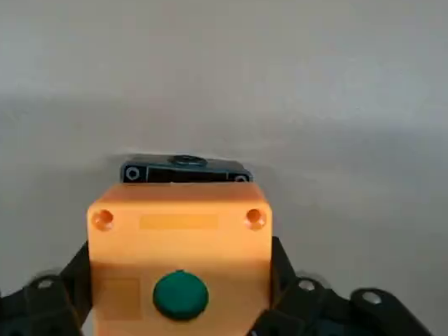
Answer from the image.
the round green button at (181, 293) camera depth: 4.9in.
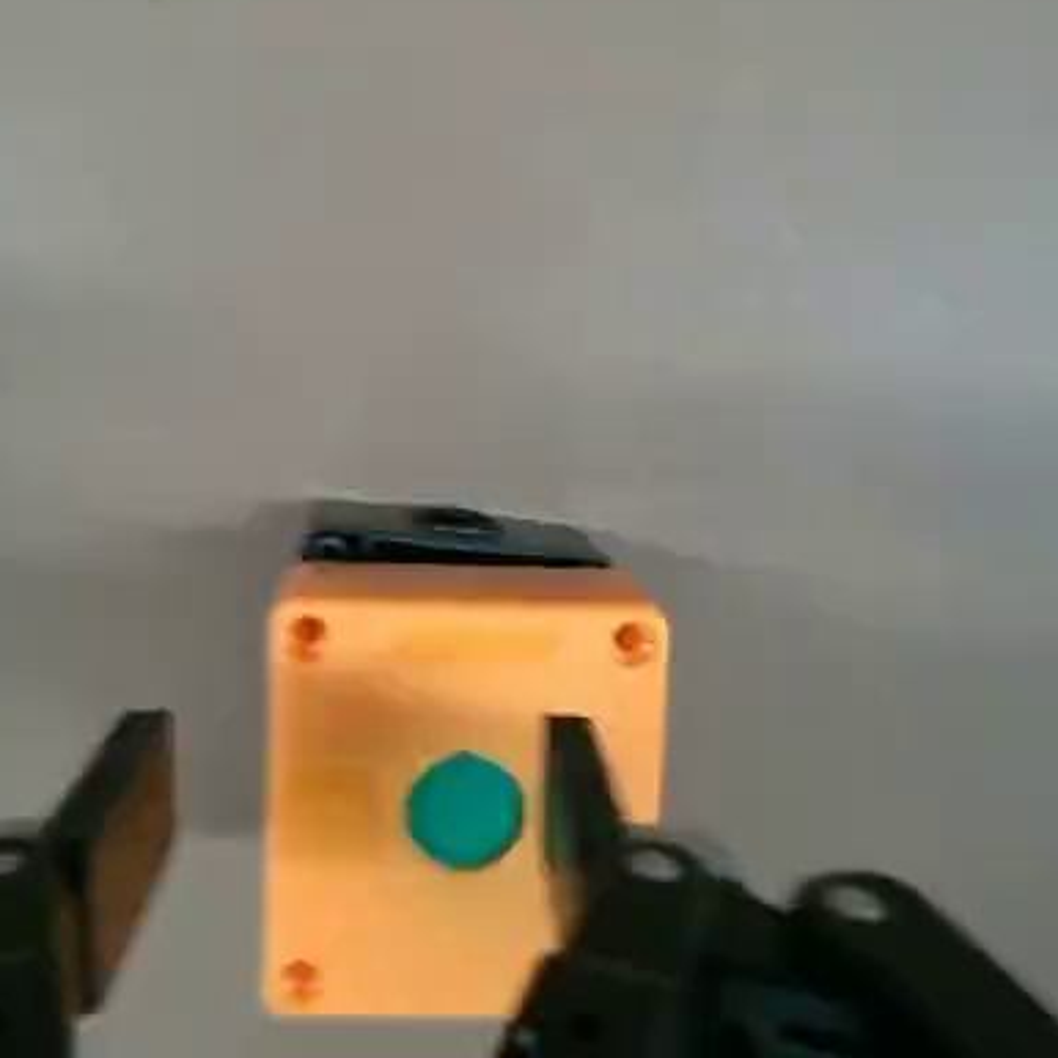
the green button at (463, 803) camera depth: 7.4in.
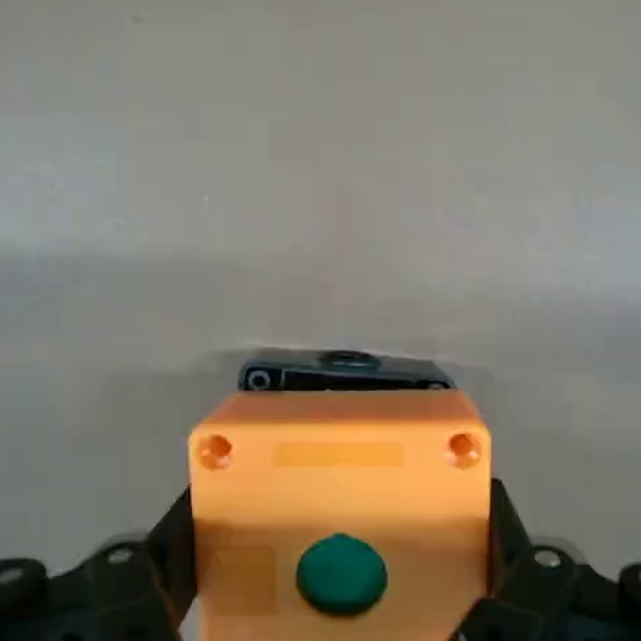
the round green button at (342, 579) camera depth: 4.8in.
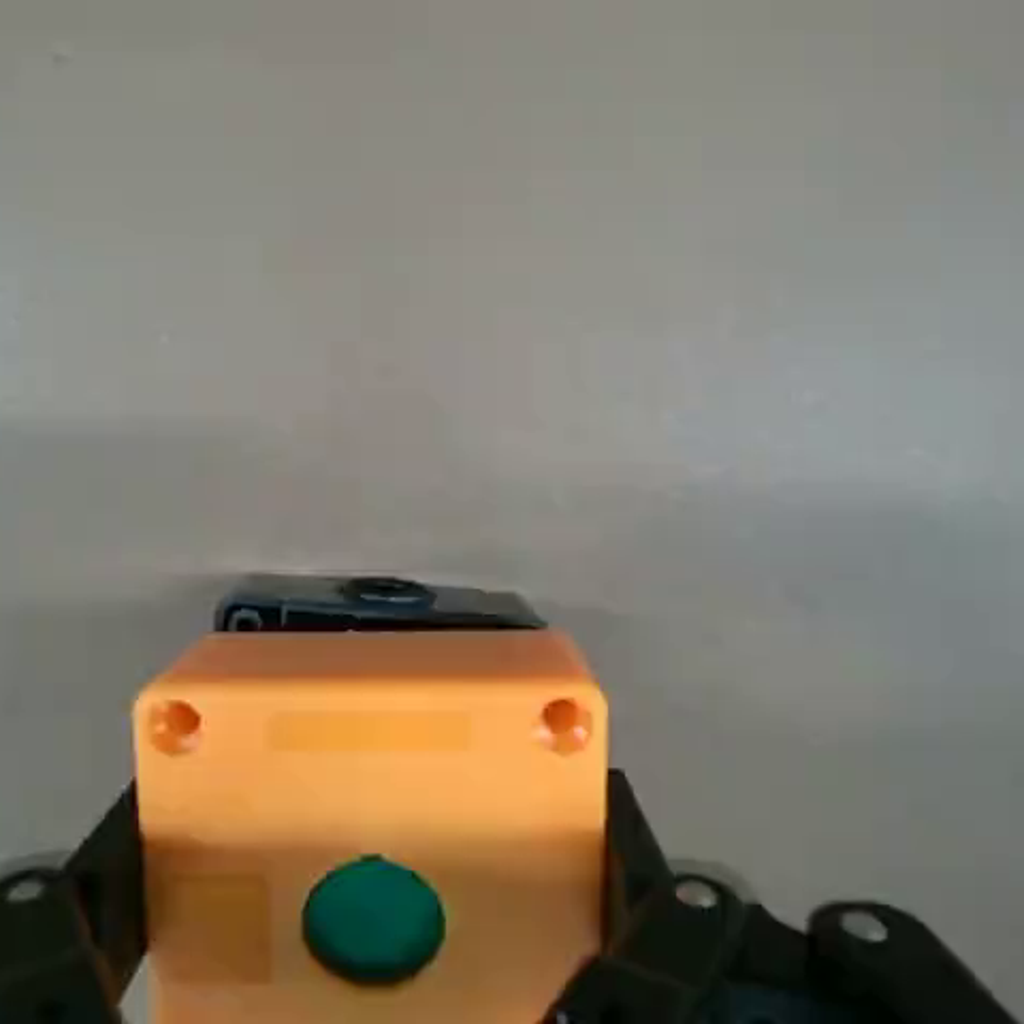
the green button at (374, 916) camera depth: 4.9in.
